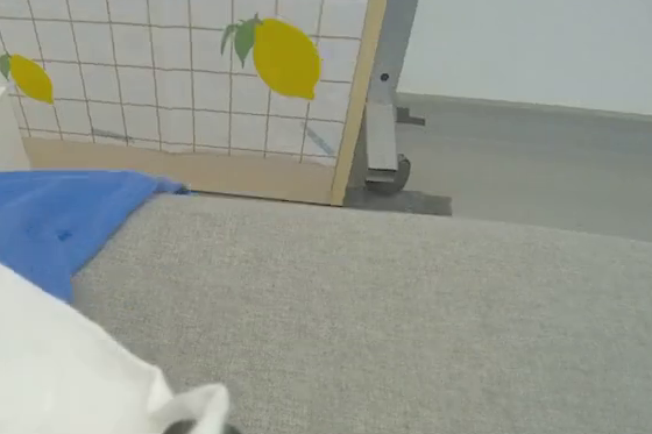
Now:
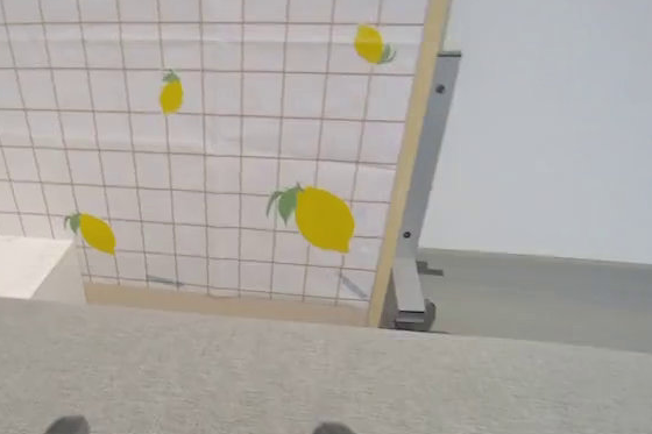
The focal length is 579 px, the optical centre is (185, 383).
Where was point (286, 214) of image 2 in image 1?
[243, 53]
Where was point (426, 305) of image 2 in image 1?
[400, 162]
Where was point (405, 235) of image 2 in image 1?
[382, 78]
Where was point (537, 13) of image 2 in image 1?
out of view
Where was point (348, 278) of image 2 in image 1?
[314, 131]
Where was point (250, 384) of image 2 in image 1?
[141, 282]
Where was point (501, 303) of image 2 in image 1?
[481, 157]
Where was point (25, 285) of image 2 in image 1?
out of view
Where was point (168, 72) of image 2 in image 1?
out of view
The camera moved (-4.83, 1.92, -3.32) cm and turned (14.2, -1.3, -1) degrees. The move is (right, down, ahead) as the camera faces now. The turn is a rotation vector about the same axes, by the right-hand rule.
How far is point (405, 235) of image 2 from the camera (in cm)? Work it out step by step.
In image 1: (382, 78)
Lens distortion: small
Corrected for the turn = (382, 78) rotated by (-14.2, 1.3, 1) degrees = (382, 245)
Parallax in x = 382 - 405 = -23 px
Pixels from centre = 382 - 185 = 197 px
Depth = (focal length * move right - pixels from centre * move ahead) / parallax = (579 * (-4.83) - 197 * (-3.32)) / (-23) = (-2796.57 - (-654.04)) / (-23) = -2142.53 / (-23) = 93.2 cm
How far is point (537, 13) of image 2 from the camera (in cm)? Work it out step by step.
In image 1: out of view, so can't triangulate
Depth ~ 71.7 cm
